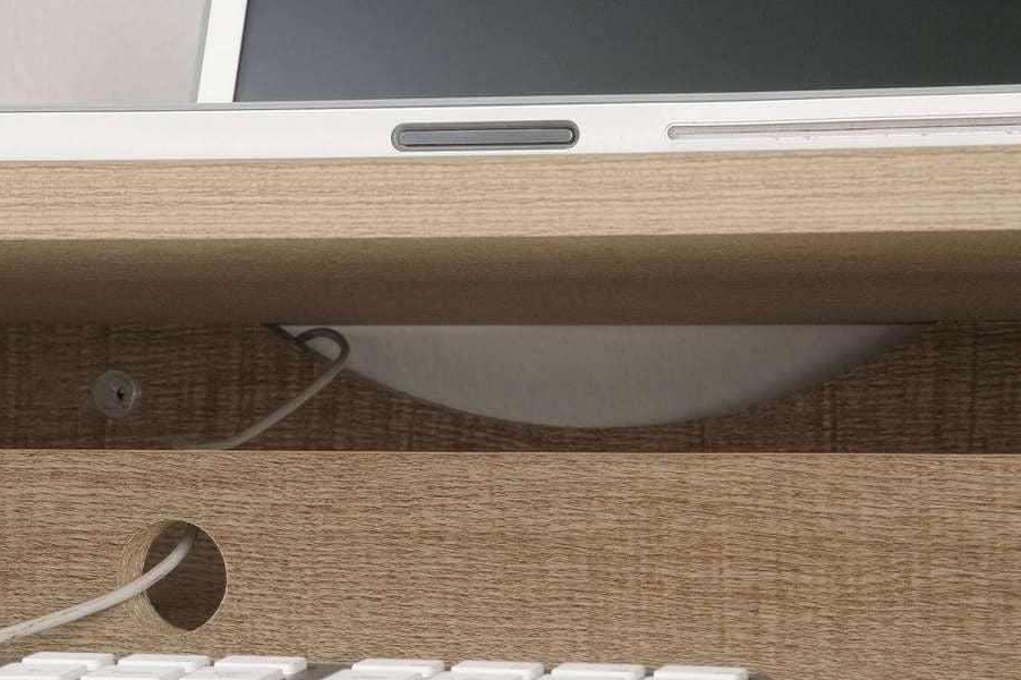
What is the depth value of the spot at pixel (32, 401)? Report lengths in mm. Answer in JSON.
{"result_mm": 600}
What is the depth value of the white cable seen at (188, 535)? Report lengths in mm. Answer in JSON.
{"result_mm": 481}
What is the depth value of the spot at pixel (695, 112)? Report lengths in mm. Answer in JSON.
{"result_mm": 424}
